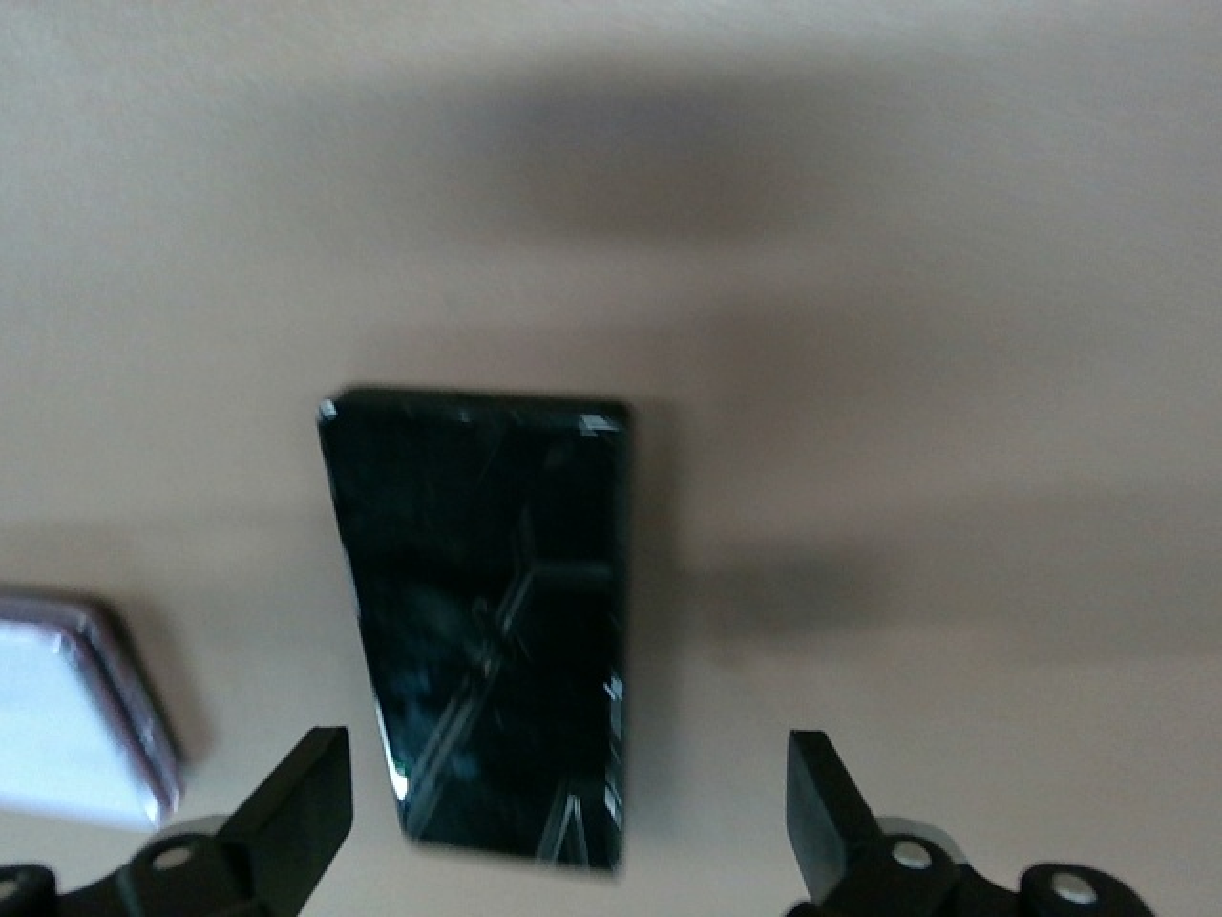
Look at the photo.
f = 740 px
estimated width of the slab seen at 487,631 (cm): 7.0
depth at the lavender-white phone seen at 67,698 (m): 0.215
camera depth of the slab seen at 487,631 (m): 0.187
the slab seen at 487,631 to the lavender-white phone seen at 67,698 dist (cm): 13.4
